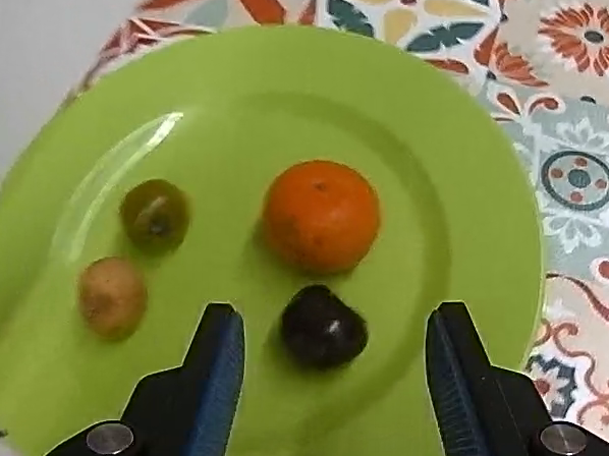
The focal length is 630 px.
Q1. nearer the camera? the dark fruit at (323, 331) or the green fruit at (153, 212)
Answer in a sentence.
A1. Checking the dark fruit at (323, 331) against the green fruit at (153, 212), the one with less depth is the dark fruit.

Q2. At what distance from the camera does the green plate appear? No need to be exact. Answer in a sentence.
A2. The range from the camera to the green plate is 181 millimeters.

Q3. How far apart are the green plate at (328, 450) and the dark fruit at (323, 331) in real space, point to point? No need to be exact. Answer in a sentence.
A3. The green plate at (328, 450) and the dark fruit at (323, 331) are 39 millimeters apart.

Q4. how wide would u say the dark fruit at (323, 331) is
No need to be exact. Answer in a sentence.
A4. The dark fruit at (323, 331) has a width of 27 millimeters.

